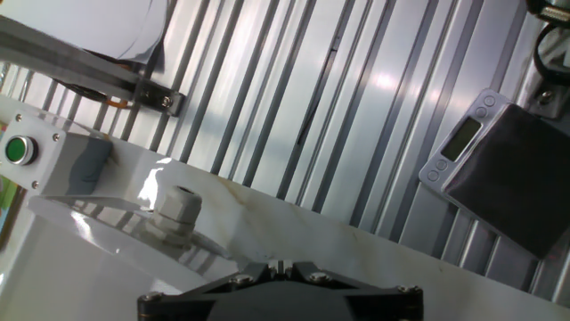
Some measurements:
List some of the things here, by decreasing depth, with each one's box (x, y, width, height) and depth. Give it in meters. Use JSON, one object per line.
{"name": "white paper sheet", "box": [0, 0, 167, 63], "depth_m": 0.479}
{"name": "digital pocket scale", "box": [419, 90, 151, 169], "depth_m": 0.362}
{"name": "metal bracket", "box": [0, 16, 184, 101], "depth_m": 0.301}

